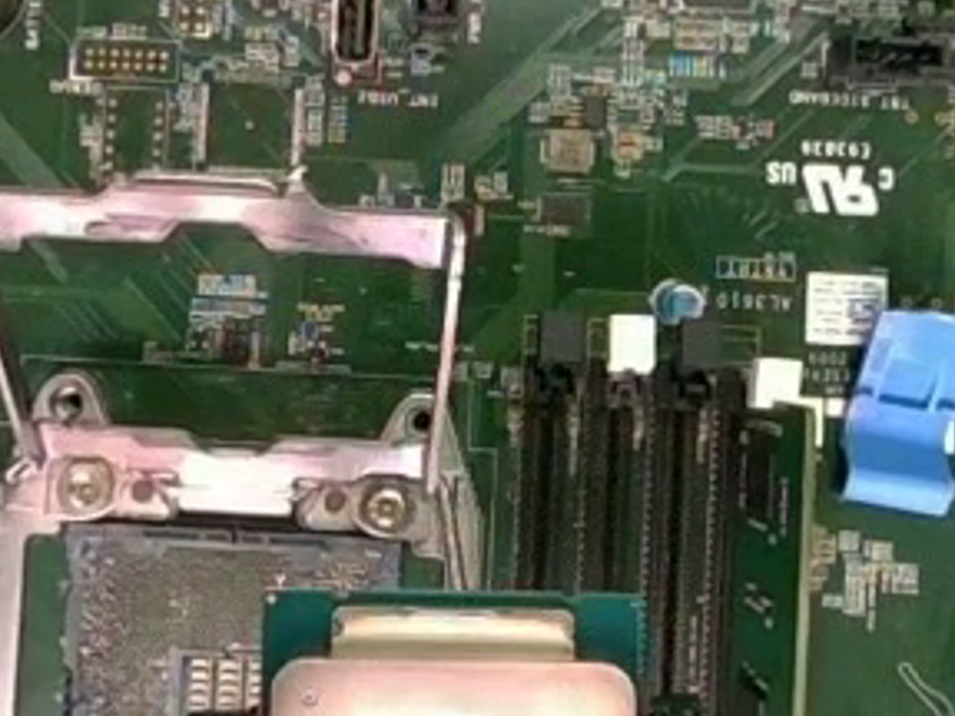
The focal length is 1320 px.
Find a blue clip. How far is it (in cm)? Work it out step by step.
Position in the image: (920, 359)
Opposite edges: (891, 510), (926, 314)
Size in the image = √((926 − 891)² + (510 − 314)²) = 199 px
Physical size ≈ 3.0 cm
Distance = focal length × physical size / size in the image = 1320 × 3.0 / 199 = 19.9 cm
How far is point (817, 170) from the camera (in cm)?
21.0
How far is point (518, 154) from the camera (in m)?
0.210
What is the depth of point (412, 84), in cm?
21.1
